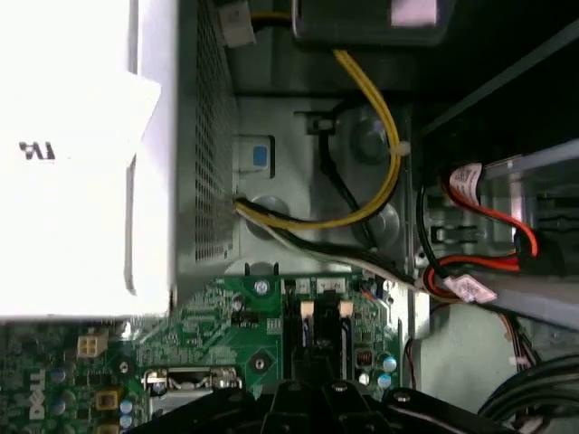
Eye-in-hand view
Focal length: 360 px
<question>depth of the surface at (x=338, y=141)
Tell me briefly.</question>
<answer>Maybe 8.7 inches.</answer>
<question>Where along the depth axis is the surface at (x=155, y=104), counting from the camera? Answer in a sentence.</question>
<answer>It's 2.5 inches away.</answer>
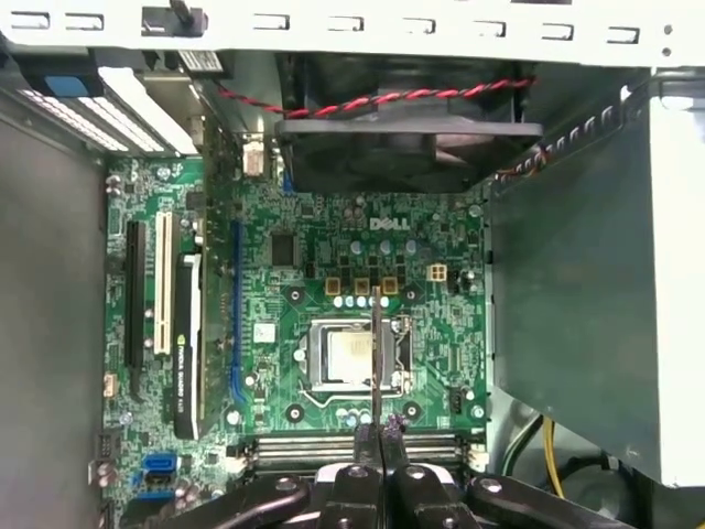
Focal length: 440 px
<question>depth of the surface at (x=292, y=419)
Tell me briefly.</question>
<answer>Maybe 11.0 inches.</answer>
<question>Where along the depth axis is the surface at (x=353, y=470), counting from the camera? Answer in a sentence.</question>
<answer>It's 4.3 inches away.</answer>
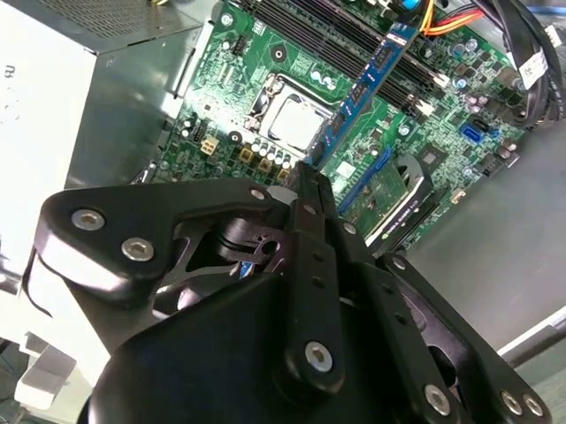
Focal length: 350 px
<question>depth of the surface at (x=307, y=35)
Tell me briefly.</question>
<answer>Maybe 9.6 inches.</answer>
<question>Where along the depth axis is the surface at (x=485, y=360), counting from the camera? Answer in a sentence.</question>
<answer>It's 3.6 inches away.</answer>
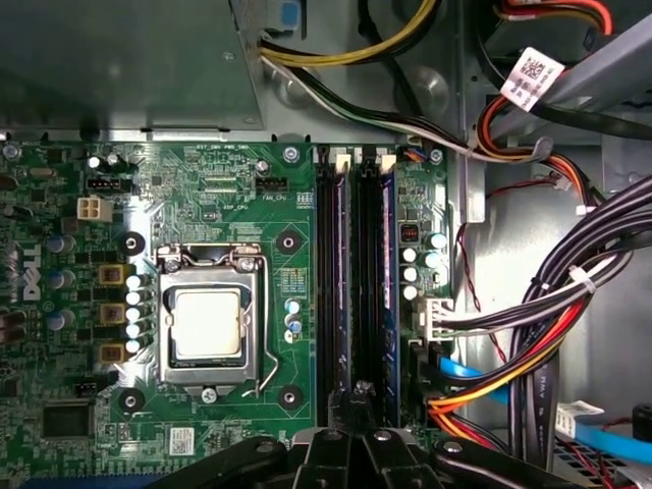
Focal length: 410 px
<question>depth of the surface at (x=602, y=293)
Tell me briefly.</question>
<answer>Maybe 9.0 inches.</answer>
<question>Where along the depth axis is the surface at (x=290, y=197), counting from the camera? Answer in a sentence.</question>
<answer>It's 7.8 inches away.</answer>
